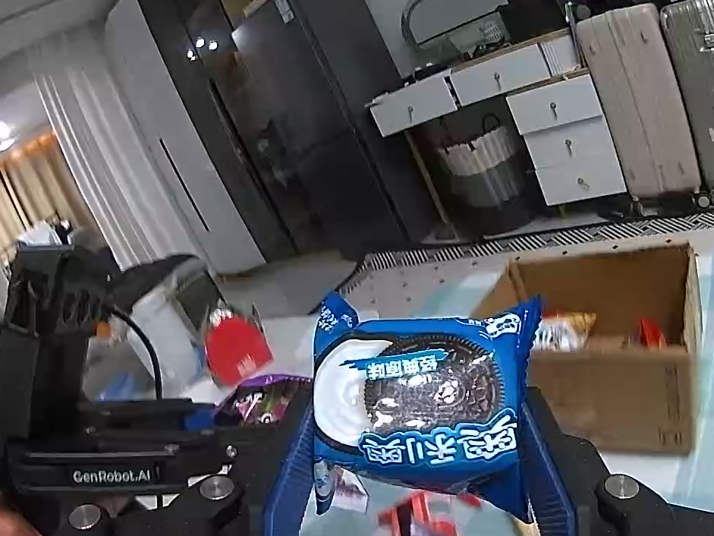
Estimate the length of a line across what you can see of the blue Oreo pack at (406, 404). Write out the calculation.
Physical size ≈ 5.3 cm
Edges: (313, 400), (521, 409)
Apparent size = √((521 − 313)² + (409 − 400)²) = 208 px
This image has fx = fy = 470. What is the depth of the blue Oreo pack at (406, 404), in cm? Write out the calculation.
Depth = focal length × physical size ÷ apparent size = 470 × 5.3 ÷ 208 = 12.0 cm
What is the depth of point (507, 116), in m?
1.993
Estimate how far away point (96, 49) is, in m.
2.904
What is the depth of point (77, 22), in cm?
265.2
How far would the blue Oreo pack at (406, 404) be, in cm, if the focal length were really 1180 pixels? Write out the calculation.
Depth = focal length × physical size ÷ apparent size = 1180 × 5.3 ÷ 208 = 30.1 cm
